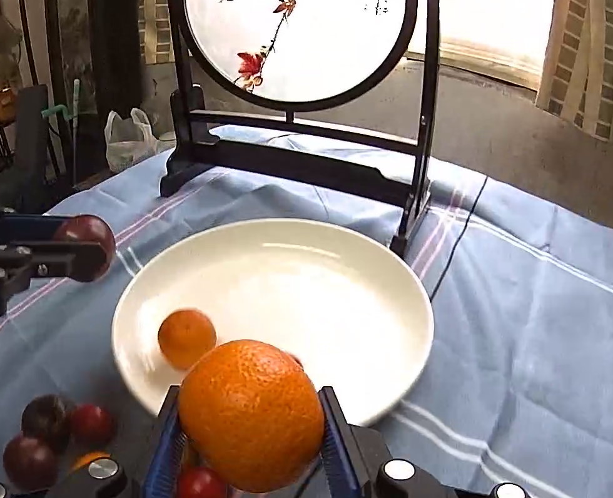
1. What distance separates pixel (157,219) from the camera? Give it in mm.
465 mm
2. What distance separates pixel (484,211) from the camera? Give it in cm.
50.4 cm
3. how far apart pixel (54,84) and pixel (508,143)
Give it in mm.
2007 mm
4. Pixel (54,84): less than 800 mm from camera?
Nope
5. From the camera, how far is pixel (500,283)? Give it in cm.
38.4 cm
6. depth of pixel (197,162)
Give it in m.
0.579 m
